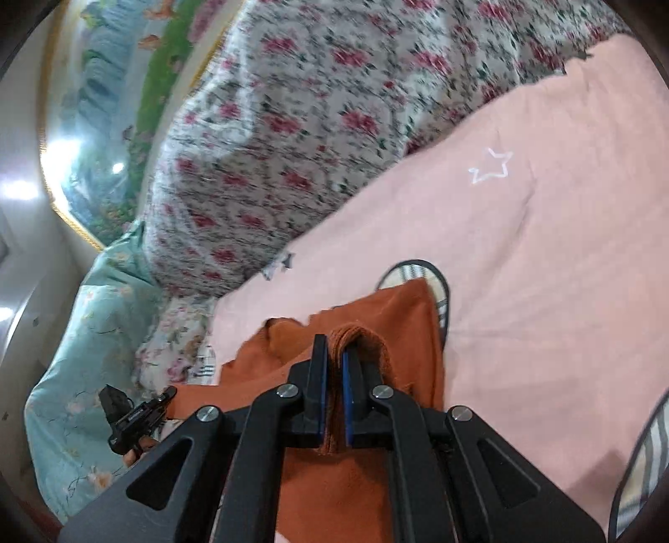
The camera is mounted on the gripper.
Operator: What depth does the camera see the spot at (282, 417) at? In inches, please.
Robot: 2.8
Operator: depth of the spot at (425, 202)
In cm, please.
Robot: 27.6
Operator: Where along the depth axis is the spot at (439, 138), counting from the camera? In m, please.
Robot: 0.301
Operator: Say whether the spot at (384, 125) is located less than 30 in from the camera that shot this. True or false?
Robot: true
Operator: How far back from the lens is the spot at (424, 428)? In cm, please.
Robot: 6.1
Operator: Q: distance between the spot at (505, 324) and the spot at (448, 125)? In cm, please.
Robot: 28.5
